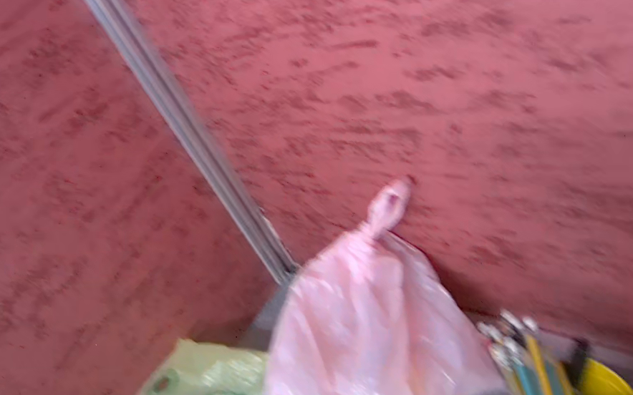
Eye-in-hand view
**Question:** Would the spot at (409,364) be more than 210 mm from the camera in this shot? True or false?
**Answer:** true

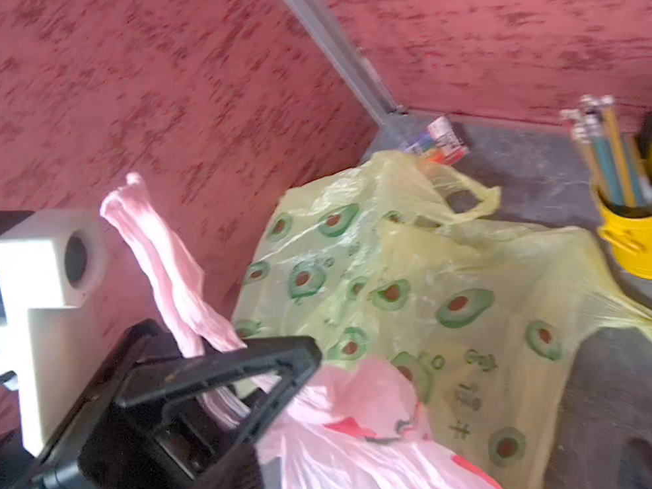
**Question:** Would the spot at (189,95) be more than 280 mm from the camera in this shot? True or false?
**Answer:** true

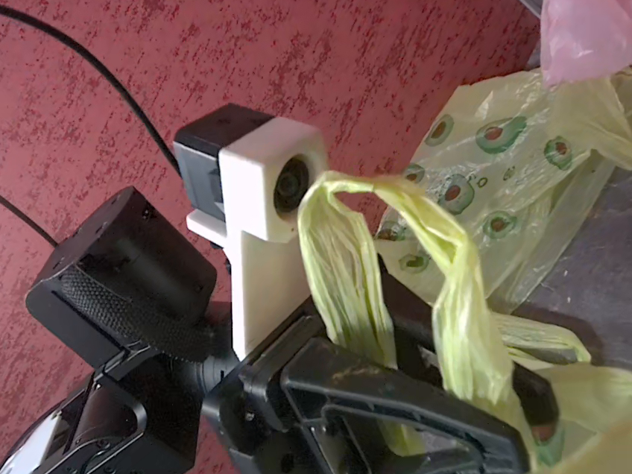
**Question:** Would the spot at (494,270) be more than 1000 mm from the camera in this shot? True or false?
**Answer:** false

